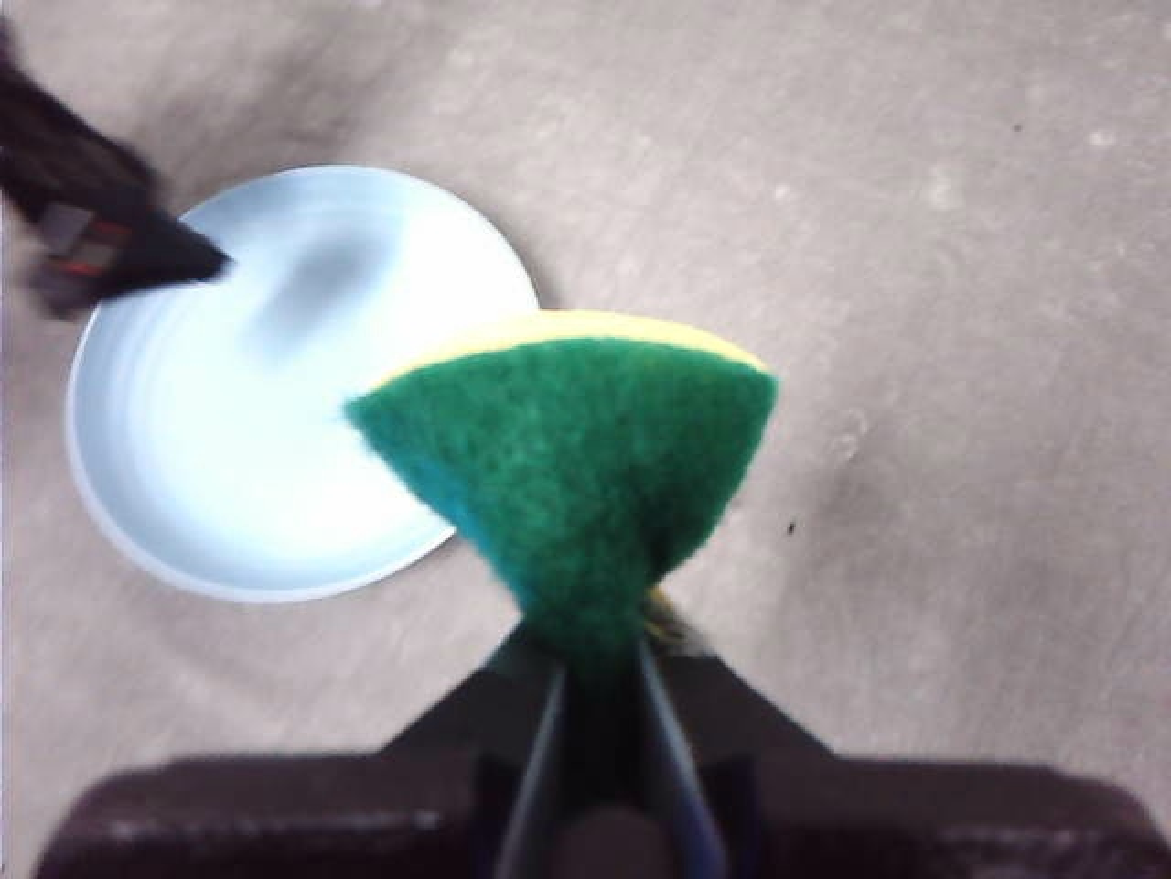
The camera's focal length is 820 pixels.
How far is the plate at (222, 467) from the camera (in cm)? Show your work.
True span ≈ 19.9 cm
Edges: (206, 593), (367, 168)
Span in the image = sqrt((367 - 206)^2 + (593 - 168)^2) = 454 px
Depth = focal length * true span / span in the image = 820 * 19.9 / 454 = 35.9 cm
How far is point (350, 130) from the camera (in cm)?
42.3
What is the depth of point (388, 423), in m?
0.105
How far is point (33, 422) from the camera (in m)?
0.370
